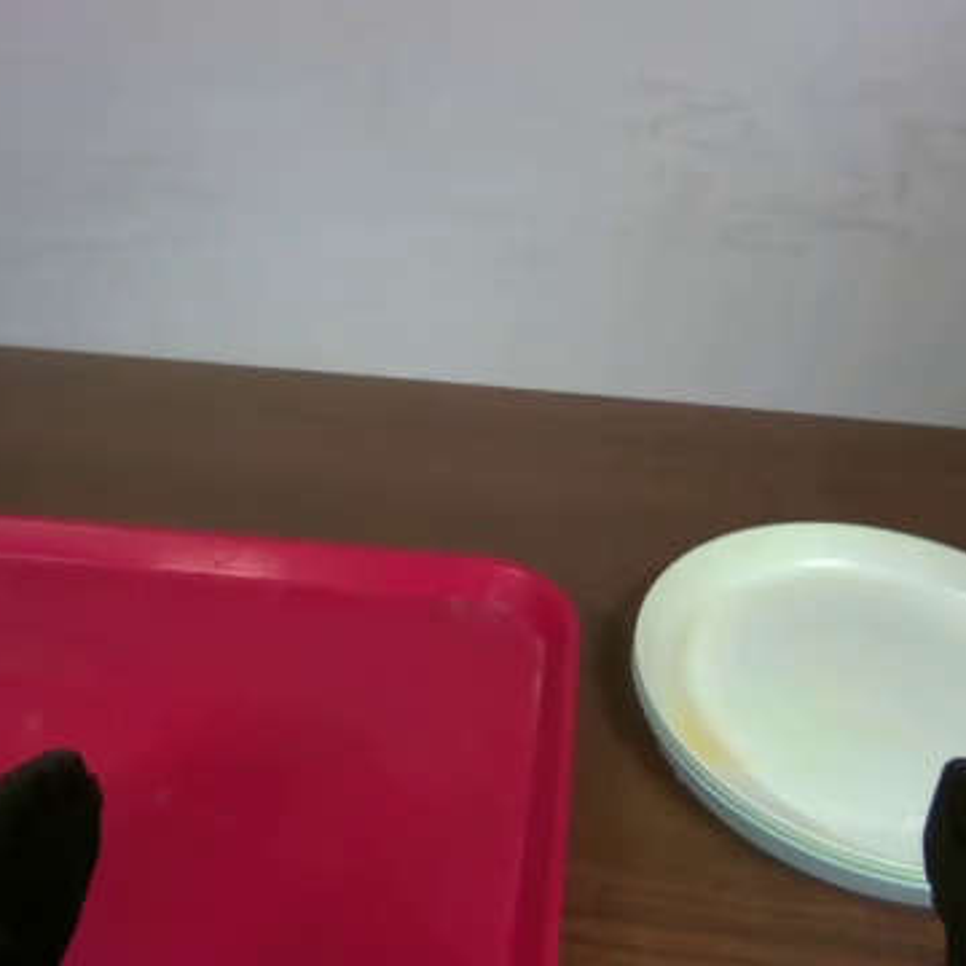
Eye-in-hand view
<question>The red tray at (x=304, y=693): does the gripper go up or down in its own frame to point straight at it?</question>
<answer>down</answer>
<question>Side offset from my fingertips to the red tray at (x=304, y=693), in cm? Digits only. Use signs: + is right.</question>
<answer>-8.3</answer>
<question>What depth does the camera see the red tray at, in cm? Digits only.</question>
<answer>35.0</answer>
